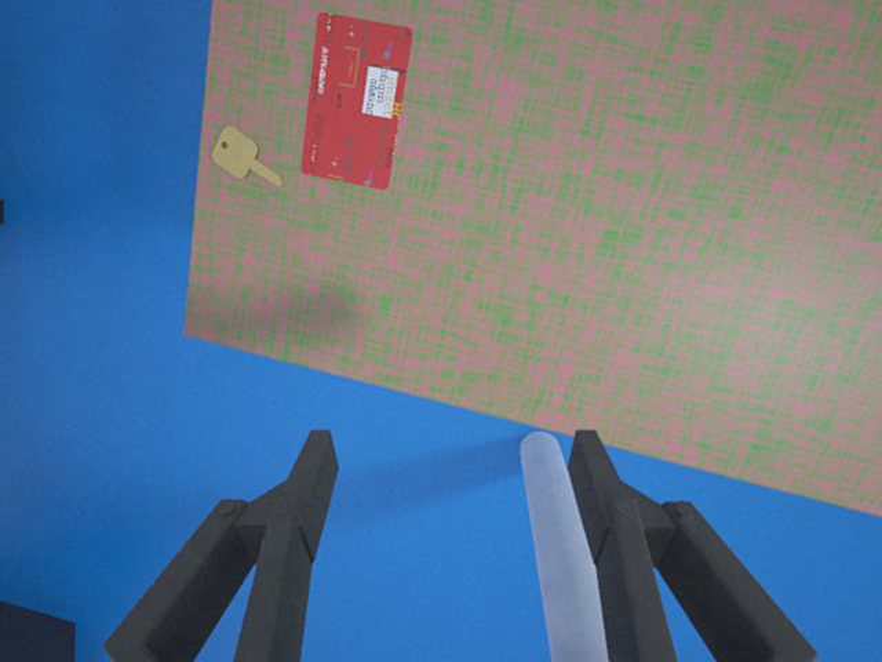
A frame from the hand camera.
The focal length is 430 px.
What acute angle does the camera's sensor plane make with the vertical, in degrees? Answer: 76
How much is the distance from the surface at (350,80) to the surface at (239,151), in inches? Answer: 3.1
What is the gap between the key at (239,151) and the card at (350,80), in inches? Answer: 0.5
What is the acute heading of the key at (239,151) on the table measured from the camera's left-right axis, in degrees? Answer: 34
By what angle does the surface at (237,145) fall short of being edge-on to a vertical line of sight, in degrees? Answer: 90
